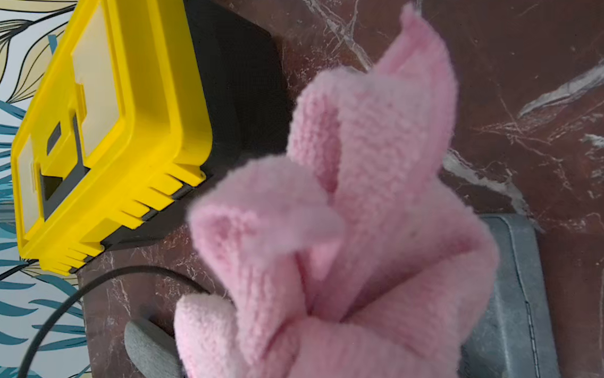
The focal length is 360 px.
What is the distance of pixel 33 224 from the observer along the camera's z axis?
383 mm

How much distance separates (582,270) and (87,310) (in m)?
0.84

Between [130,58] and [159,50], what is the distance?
2.2 cm

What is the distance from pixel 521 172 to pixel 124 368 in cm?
68.1

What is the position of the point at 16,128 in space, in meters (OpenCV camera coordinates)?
(-0.490, -0.096, 0.583)

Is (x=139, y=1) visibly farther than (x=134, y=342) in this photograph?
No

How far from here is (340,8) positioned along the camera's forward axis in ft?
1.14

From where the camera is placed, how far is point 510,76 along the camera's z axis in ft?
0.85

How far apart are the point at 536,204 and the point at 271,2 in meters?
0.32

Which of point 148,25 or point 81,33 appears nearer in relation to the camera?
point 148,25

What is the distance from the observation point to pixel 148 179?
10.40 inches

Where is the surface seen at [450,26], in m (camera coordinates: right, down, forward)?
(0.111, -0.115, 0.284)

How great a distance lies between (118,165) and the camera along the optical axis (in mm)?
256

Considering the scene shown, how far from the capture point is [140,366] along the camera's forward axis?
51.0 cm

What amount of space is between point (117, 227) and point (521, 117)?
35.6 centimetres

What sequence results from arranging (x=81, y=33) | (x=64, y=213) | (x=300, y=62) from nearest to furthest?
(x=81, y=33) → (x=64, y=213) → (x=300, y=62)

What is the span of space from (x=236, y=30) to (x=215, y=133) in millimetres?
131

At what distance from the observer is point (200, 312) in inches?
4.00

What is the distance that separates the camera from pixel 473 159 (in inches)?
10.73

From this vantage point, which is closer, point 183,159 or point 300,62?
point 183,159

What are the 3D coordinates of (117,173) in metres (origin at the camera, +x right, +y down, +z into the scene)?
(-0.141, -0.011, 0.264)

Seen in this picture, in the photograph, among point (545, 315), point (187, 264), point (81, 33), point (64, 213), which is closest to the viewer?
point (545, 315)

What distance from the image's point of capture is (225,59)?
1.021 ft
